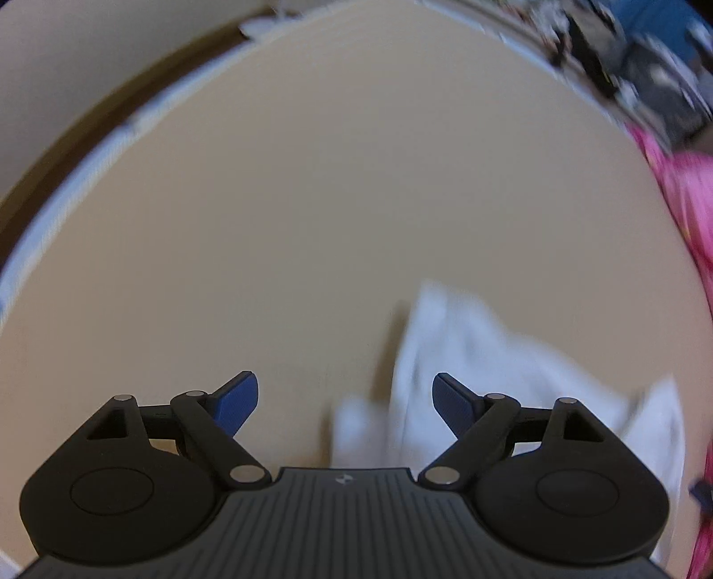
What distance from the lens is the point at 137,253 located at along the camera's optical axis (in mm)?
253

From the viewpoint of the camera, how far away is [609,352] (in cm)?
32.0

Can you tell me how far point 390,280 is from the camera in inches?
11.46

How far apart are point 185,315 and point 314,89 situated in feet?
1.16

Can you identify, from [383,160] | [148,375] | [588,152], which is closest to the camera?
[148,375]

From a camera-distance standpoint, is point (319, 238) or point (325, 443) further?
point (319, 238)

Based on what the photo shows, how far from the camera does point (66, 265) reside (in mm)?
233

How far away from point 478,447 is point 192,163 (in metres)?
0.34

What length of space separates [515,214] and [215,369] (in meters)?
0.38

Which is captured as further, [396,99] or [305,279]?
[396,99]

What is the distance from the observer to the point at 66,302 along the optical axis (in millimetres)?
221

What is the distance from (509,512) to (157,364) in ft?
0.79

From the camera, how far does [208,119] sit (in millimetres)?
335

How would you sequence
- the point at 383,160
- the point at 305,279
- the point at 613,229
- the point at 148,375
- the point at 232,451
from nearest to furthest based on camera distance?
1. the point at 232,451
2. the point at 148,375
3. the point at 305,279
4. the point at 383,160
5. the point at 613,229

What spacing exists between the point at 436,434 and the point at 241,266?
0.20 metres

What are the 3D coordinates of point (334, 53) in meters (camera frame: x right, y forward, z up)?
(0.000, 0.461, 0.430)

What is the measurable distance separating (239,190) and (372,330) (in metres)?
0.18

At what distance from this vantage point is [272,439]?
219mm

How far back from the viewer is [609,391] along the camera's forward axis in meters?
0.28

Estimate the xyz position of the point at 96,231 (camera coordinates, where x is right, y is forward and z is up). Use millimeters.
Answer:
(-224, 253, 67)

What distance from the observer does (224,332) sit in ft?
0.80

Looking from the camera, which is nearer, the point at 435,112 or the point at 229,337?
the point at 229,337

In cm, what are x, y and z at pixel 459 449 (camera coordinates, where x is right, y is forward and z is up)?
(3.0, 7.1, -3.5)
